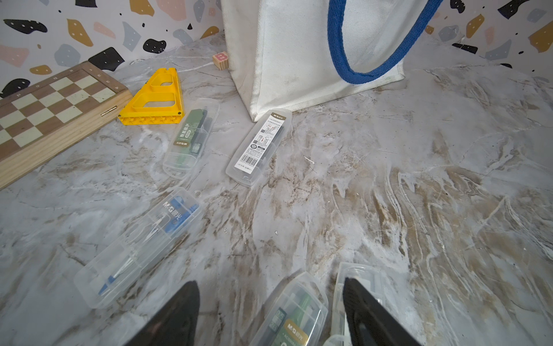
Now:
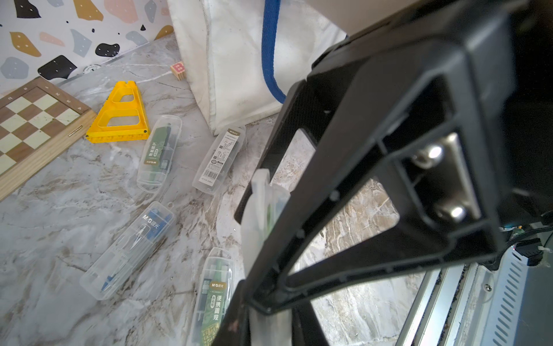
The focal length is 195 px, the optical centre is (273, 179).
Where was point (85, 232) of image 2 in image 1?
[96, 218]
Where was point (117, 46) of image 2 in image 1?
[163, 43]
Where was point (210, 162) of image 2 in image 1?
[249, 147]
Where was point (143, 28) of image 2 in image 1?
[189, 27]
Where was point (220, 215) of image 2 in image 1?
[258, 212]
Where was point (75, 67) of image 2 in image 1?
[123, 61]
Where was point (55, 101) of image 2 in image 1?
[95, 81]
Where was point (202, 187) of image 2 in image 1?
[237, 175]
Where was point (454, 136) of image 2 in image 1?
out of view
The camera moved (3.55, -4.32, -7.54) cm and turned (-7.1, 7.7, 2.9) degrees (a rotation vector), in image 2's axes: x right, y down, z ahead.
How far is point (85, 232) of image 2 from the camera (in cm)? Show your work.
Match in image 1: (96, 218)
Lens distortion: small
Without the rotation = (96, 218) rotated by (7.1, -7.7, -2.9) degrees = (48, 208)
Shift in x = 48 − 85 = -37 px
Pixels from centre = 48 − 273 = -225 px
Depth = (focal length × move right − pixels from centre × move ahead) / shift = (195 × 3.55 − (-225) × (-7.54)) / (-37) = (692.25 − 1696.5) / (-37) = -1004.25 / (-37) = 27.1 cm
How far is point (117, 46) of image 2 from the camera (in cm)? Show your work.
Match in image 1: (163, 43)
Lens distortion: small, but non-square pixels can throw off triangulation
Depth by eye ≈ 44.2 cm
